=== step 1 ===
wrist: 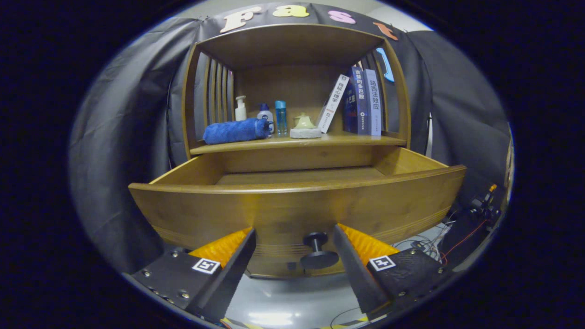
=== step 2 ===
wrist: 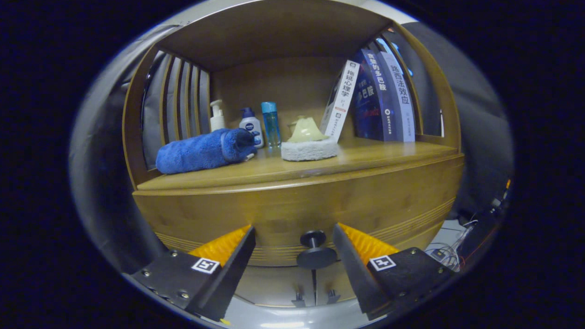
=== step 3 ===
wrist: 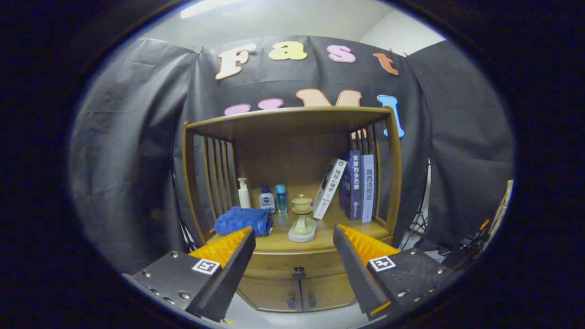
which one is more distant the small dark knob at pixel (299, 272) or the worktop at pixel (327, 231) worktop
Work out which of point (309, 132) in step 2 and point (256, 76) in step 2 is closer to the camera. point (309, 132) in step 2
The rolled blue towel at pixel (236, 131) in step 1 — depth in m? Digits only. 0.349
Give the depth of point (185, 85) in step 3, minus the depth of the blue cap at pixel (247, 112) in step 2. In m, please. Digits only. 0.233
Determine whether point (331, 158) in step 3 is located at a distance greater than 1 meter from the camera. no
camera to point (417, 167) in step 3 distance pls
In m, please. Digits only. 0.726
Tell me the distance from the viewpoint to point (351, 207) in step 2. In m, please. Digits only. 0.134
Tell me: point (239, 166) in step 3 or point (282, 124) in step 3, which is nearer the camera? point (282, 124) in step 3
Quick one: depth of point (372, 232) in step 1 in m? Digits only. 0.146
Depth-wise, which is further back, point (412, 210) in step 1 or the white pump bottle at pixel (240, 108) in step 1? white pump bottle at pixel (240, 108) in step 1
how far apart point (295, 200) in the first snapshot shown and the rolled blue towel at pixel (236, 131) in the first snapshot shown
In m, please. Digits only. 0.289
